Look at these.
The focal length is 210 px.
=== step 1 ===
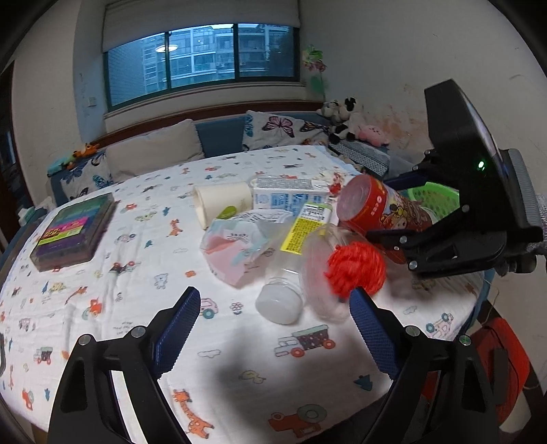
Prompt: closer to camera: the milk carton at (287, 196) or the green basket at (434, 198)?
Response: the milk carton

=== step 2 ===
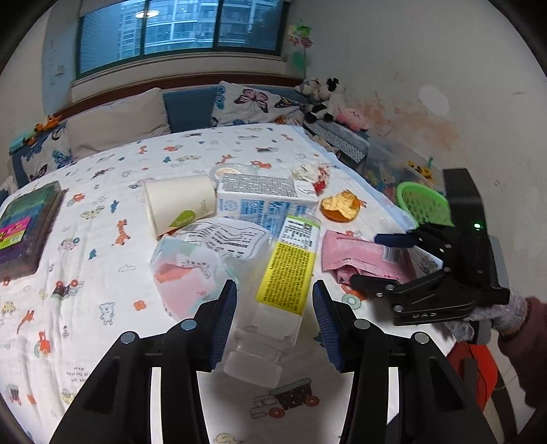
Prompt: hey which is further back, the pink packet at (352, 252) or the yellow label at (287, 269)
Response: the pink packet

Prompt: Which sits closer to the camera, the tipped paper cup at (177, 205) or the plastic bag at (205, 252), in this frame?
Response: the plastic bag

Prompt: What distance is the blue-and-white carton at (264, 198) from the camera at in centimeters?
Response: 21.5 centimetres

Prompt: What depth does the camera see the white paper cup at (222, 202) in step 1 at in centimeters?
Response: 30.6 centimetres

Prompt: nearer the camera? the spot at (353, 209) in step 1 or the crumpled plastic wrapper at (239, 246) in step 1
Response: the spot at (353, 209) in step 1

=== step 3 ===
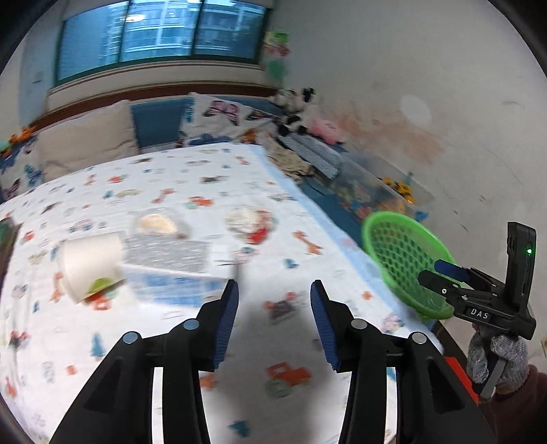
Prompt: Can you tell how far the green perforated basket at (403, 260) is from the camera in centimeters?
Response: 47.1 centimetres

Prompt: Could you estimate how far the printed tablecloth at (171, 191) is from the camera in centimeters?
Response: 35.0 centimetres

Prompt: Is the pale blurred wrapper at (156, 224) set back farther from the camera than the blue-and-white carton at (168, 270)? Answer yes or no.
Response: yes

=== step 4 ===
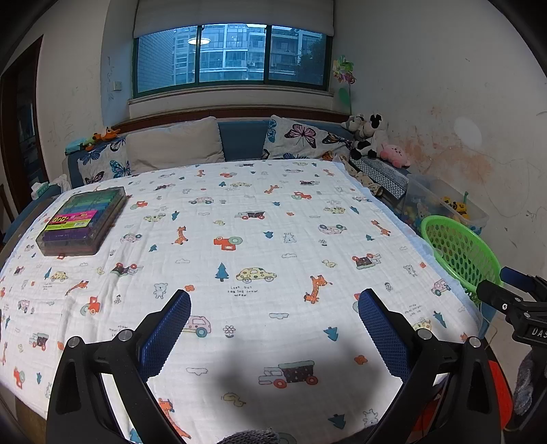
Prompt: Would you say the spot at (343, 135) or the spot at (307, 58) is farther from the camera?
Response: the spot at (307, 58)

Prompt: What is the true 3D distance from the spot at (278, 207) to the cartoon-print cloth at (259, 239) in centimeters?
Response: 11.2 centimetres

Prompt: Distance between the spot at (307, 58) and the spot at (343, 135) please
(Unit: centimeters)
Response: 116.8 centimetres

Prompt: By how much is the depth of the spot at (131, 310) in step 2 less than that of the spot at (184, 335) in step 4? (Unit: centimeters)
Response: 3.3 centimetres

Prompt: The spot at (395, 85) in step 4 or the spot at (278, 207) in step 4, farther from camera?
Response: the spot at (395, 85) in step 4

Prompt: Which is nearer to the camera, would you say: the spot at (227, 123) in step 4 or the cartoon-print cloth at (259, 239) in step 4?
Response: the cartoon-print cloth at (259, 239) in step 4

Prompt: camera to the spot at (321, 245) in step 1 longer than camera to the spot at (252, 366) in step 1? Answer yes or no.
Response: yes

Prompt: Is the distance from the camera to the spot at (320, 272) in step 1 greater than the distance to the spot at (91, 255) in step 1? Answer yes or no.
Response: no

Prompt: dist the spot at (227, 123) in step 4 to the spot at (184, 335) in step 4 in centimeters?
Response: 131.6 centimetres

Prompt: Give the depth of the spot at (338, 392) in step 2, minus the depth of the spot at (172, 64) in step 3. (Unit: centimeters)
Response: -106.4 centimetres

